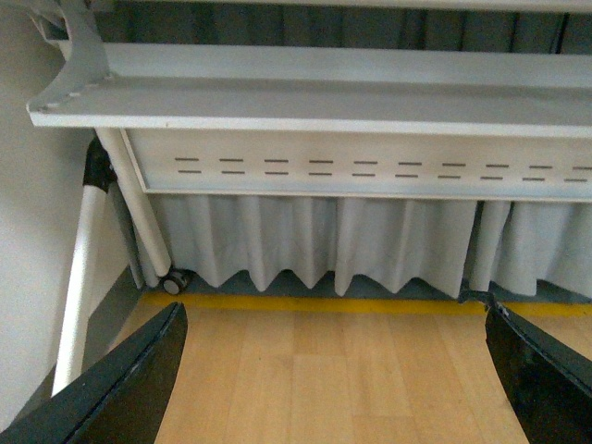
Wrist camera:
From where the picture was taken, the spot at pixel (506, 339) is about 3.5 inches away.
From where the picture was taken, the spot at pixel (338, 275) is about 35.5 inches away.
From where the picture was taken, the spot at pixel (458, 233) is about 32.7 inches away.
From where the picture was taken, the spot at pixel (178, 232) is about 35.8 inches away.
